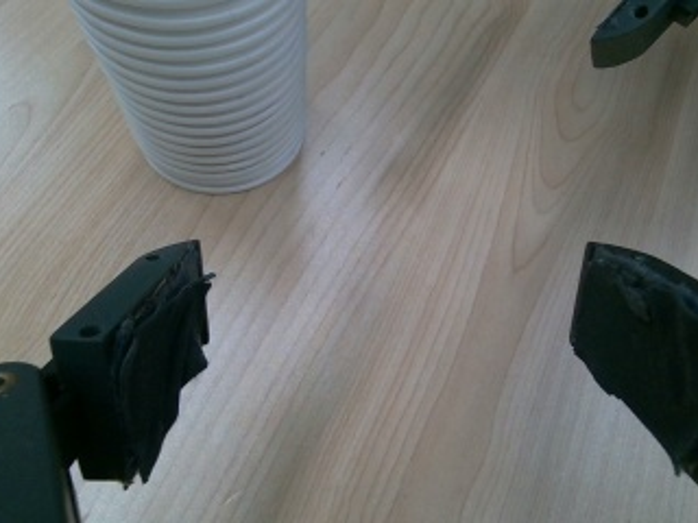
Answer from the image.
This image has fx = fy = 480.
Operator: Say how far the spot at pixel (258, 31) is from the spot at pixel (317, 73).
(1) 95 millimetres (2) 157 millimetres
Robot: (1)
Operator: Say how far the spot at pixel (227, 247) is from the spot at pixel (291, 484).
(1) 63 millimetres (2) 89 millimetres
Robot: (2)
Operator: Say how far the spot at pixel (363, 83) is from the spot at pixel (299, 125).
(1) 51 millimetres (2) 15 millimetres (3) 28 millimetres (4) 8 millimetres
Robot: (1)
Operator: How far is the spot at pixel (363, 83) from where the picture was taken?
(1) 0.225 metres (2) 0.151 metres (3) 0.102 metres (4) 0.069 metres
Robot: (1)
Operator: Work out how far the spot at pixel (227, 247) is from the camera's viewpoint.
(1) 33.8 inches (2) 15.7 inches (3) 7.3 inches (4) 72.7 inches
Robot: (3)
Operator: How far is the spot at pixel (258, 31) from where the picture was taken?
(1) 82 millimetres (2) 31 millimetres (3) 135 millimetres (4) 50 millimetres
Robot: (3)
